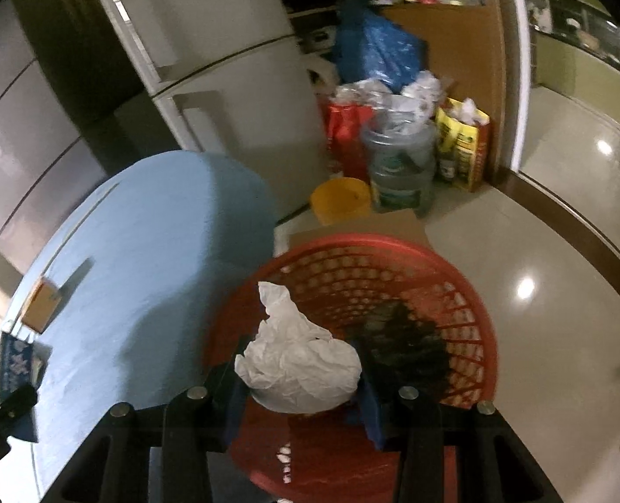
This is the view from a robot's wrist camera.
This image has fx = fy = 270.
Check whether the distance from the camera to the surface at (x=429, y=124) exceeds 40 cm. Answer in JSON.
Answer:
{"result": true}
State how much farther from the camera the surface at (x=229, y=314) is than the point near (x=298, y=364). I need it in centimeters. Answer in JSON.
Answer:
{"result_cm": 13.8}
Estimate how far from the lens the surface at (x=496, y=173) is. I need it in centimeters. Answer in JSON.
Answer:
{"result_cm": 95.1}
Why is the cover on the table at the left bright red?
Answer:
It isn't red; it's light blue.
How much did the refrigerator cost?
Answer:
Can't tell from the photo.
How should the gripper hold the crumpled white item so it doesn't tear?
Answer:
Gently, with light, steady pressure.
